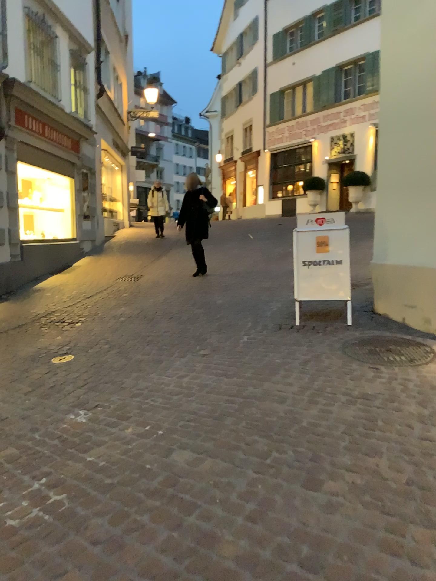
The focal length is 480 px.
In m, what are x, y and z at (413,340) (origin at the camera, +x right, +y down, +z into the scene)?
(1.69, 0.49, 4.16)

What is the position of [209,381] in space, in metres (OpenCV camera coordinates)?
(-0.06, 0.70, 3.46)

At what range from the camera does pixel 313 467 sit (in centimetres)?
229

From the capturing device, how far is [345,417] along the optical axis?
2.76 meters

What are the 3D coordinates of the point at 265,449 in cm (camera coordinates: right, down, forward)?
(25, 85, 248)

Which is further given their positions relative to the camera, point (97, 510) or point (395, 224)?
point (395, 224)

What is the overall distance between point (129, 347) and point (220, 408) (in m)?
1.57

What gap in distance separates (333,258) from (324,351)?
118cm

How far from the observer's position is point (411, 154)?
446 centimetres

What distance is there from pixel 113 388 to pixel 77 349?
1.05 metres

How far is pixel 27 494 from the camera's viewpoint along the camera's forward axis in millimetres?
2268

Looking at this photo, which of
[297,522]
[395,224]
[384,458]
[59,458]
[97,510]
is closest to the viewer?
[297,522]

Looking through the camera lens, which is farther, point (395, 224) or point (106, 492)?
point (395, 224)

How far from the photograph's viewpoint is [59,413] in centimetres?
310

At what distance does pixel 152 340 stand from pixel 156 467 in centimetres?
215

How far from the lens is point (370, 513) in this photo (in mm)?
1938

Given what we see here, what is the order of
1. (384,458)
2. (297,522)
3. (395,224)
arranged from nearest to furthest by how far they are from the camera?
(297,522)
(384,458)
(395,224)

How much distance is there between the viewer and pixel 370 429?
2615mm

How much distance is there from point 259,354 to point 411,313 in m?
1.61

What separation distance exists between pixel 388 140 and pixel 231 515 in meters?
3.80

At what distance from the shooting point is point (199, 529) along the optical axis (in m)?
1.92

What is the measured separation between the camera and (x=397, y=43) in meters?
4.42

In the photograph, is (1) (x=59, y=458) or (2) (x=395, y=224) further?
(2) (x=395, y=224)
